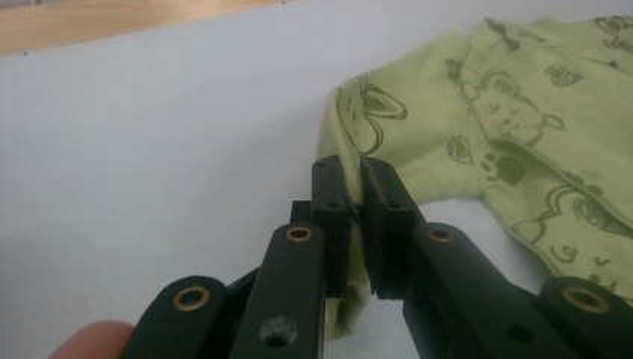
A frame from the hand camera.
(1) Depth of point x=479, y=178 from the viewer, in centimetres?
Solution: 19.6 cm
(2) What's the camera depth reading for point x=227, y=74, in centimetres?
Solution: 23.5 cm
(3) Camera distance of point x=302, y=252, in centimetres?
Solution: 6.8 cm
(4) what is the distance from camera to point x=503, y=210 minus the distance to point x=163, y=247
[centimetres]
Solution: 2.5 cm
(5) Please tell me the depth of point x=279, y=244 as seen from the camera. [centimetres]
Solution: 7.0 cm
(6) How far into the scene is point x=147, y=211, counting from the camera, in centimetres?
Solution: 17.0 cm
